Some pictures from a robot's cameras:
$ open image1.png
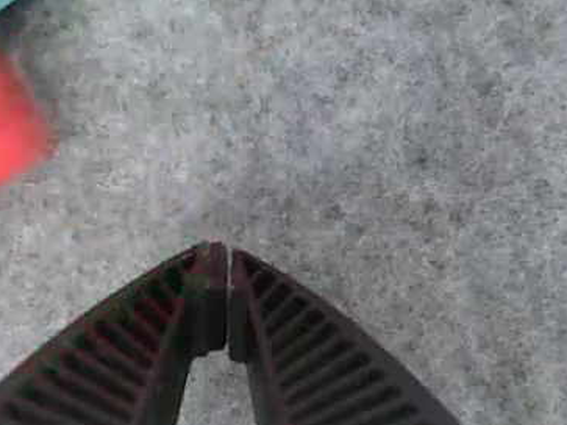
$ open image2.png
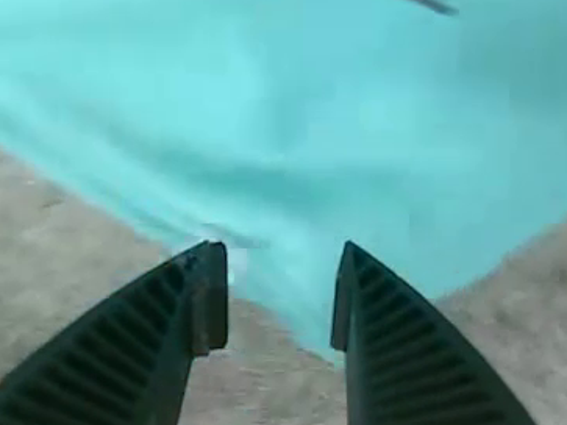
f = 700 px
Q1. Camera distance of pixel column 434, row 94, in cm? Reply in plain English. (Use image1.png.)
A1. 14.2 cm from the camera.

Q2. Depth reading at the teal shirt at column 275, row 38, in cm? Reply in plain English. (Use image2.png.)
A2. It's about 17.8 cm away.

